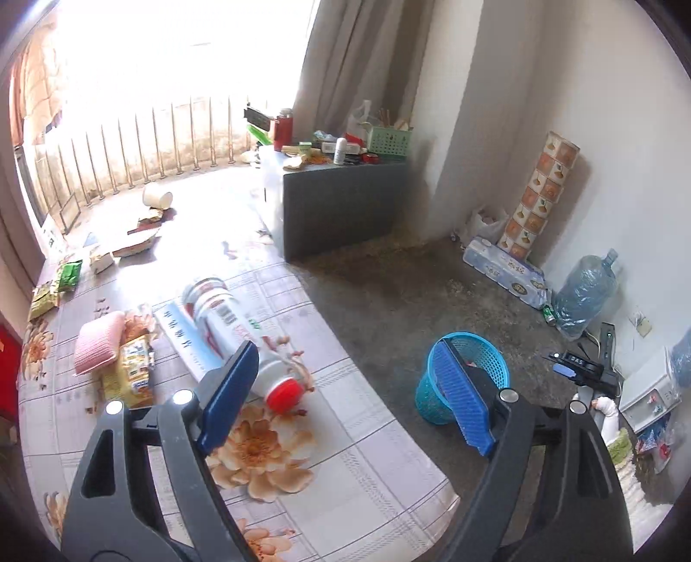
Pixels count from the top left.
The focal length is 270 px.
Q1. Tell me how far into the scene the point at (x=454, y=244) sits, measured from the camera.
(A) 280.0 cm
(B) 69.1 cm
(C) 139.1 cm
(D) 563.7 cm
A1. C

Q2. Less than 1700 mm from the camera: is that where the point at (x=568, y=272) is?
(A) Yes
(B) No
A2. A

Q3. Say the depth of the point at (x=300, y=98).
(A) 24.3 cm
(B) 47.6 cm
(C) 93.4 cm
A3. C

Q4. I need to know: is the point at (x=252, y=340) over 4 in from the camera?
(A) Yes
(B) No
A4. A

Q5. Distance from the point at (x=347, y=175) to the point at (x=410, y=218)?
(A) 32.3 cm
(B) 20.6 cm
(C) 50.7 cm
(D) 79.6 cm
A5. C

